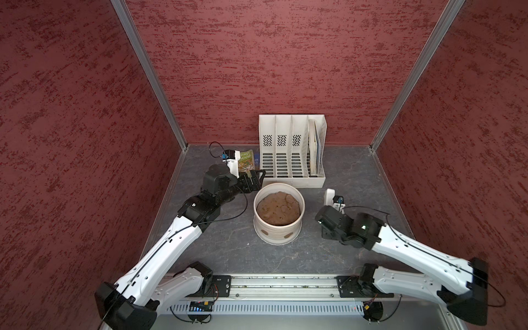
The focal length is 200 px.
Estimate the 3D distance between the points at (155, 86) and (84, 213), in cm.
62.0
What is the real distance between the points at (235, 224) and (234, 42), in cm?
78.4
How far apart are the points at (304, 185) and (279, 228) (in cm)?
35.7
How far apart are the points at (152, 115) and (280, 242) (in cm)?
83.7
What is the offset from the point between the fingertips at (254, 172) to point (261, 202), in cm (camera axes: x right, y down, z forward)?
1.8, 13.8, 15.6
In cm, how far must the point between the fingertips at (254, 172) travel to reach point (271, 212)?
21.1
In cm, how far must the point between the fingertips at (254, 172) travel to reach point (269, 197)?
21.4
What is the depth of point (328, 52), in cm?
84.7
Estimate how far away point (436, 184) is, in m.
0.812
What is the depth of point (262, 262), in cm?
81.6
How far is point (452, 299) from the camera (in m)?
0.437
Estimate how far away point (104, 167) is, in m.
0.675
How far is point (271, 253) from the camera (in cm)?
83.9
